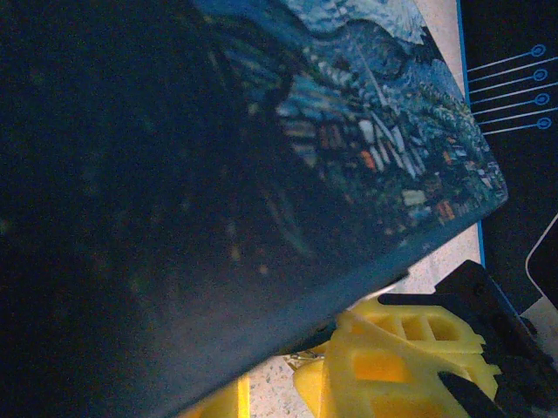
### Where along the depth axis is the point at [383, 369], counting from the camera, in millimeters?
Depth: 70 mm.

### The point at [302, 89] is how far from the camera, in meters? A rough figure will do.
The camera is 0.06 m from the point at [302, 89].

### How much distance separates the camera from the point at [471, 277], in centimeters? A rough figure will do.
Estimated at 16 cm.

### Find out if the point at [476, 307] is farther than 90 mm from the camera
yes

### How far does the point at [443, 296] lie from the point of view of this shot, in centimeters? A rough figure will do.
Around 14 cm.

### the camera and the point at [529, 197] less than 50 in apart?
yes

